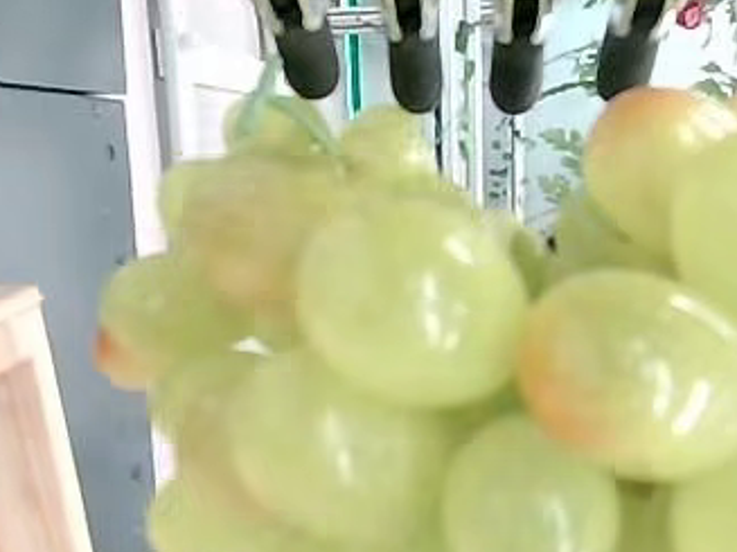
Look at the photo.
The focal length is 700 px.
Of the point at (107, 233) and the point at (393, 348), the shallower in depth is the point at (393, 348).
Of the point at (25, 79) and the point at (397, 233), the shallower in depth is the point at (397, 233).
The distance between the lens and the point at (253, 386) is 3.8 inches.
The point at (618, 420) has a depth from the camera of 3.1 inches.
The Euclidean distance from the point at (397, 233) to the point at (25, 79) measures 21.4 inches.
